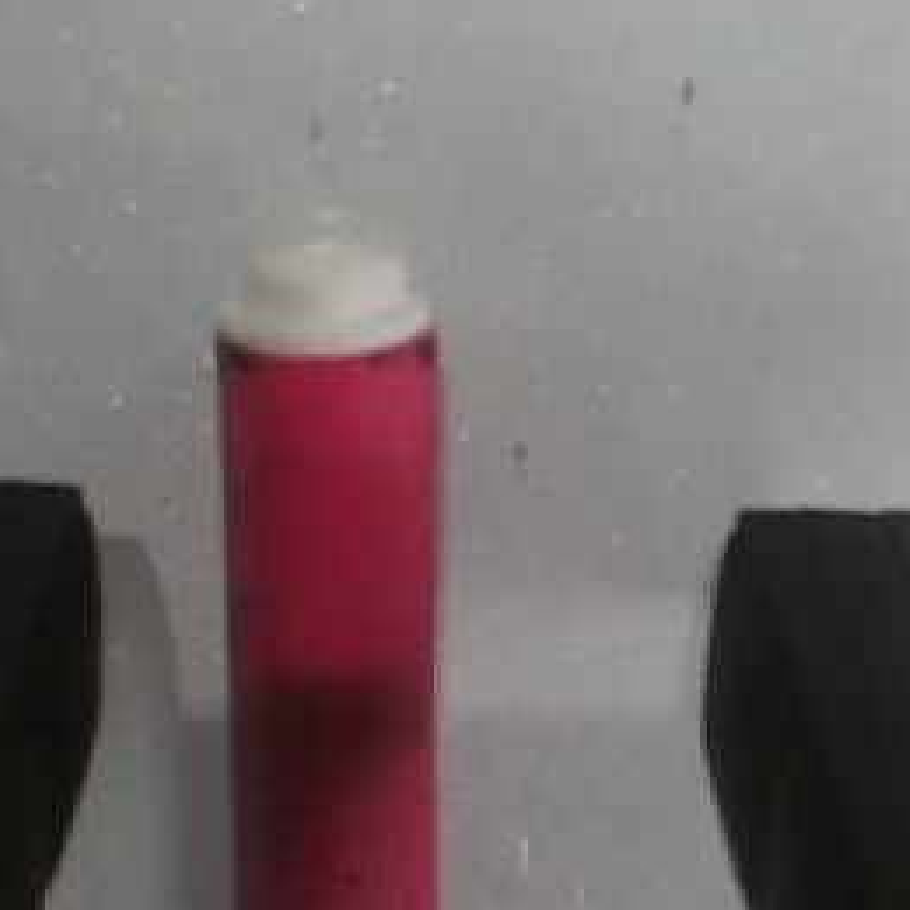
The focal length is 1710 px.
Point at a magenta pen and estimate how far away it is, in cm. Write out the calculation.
Pixel: (327, 344)
Opposite edges: (232, 691), (435, 691)
Span in pixels = 435 - 232 = 203 px
Real span ≈ 1.6 cm
Distance = focal length * real span / span in pixels = 1710 * 1.6 / 203 = 13.5 cm
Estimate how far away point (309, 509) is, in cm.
13.0
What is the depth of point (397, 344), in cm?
13.0
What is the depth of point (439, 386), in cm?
13.3
